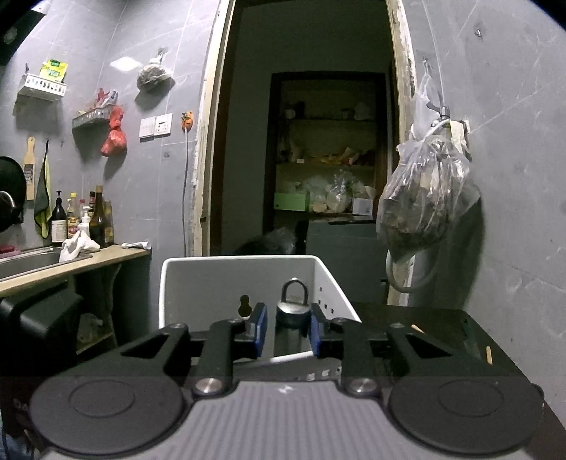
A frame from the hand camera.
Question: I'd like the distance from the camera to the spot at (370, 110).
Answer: Maybe 1.867 m.

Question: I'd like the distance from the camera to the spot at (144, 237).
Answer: Maybe 0.990 m.

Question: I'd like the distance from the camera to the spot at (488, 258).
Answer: Maybe 0.438 m.

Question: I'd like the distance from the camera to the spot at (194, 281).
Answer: Maybe 0.176 m.

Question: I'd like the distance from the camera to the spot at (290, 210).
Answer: Maybe 2.038 m.

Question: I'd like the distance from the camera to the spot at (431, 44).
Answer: Maybe 0.621 m.

